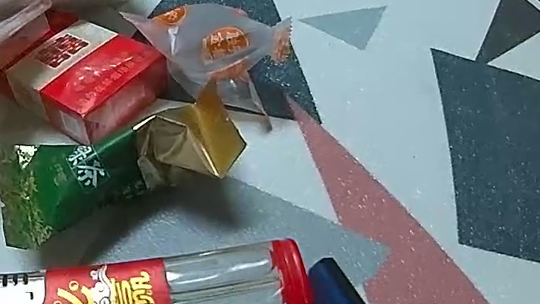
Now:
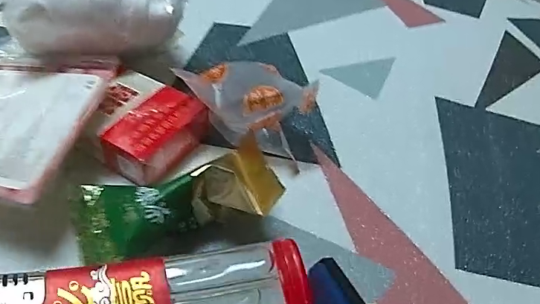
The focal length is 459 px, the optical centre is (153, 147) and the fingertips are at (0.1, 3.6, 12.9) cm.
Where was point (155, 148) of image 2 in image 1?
[101, 103]
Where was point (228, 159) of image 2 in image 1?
[182, 112]
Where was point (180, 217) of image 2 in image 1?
[122, 180]
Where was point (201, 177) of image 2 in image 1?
[145, 131]
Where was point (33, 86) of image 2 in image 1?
out of view
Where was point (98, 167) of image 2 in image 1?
[39, 125]
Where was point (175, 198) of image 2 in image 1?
[112, 156]
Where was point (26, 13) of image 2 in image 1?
out of view
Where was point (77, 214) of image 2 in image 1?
[7, 177]
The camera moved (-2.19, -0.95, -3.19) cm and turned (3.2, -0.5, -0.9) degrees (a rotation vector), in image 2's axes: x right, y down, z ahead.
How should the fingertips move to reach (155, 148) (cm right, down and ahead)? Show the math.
Same point in image 1: (101, 103)
Lens distortion: small
Without the rotation = (101, 103) rotated by (-3.2, 0.5, 0.9) degrees = (106, 128)
Disparity in x = 106 - 155 = -49 px
Pixels from centre = 106 - 153 = -47 px
Depth = (focal length * move right - pixels from centre * move ahead) / disparity = (459 * (-2.19) - (-47) * (-3.19)) / (-49) = (-1005.21 - 149.93) / (-49) = -1155.14 / (-49) = 23.6 cm
Right of the camera = (x - centre x) * depth / focal length = (155 - 153) * 23.6 / 459 = 0.1 cm
Down from the camera = (y - centre y) * depth / focal length = (148 - 147) * 23.6 / 459 = 0.1 cm
Offset = (right, down, depth) - fingertips = (0.1, 0.1, 23.6) - (0.1, 3.6, 12.9) = (0.0, -3.5, 10.7) cm
Is that point where the fingertips would close? no
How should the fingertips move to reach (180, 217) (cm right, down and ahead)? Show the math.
Same point in image 1: (122, 180)
Lens distortion: small
Without the rotation = (122, 180) rotated by (-3.2, 0.5, 0.9) degrees = (125, 205)
Disparity in x = 125 - 180 = -55 px
Pixels from centre = 125 - 153 = -28 px
Depth = (focal length * move right - pixels from centre * move ahead) / disparity = (459 * (-2.19) - (-28) * (-3.19)) / (-55) = (-1005.21 - 89.32) / (-55) = -1094.53 / (-55) = 19.9 cm
Right of the camera = (x - centre x) * depth / focal length = (180 - 153) * 19.9 / 459 = 1.2 cm
Down from the camera = (y - centre y) * depth / focal length = (217 - 147) * 19.9 / 459 = 3.0 cm
Offset = (right, down, depth) - fingertips = (1.2, 3.0, 19.9) - (0.1, 3.6, 12.9) = (1.1, -0.6, 7.0) cm
Is that point where the fingertips would close? no
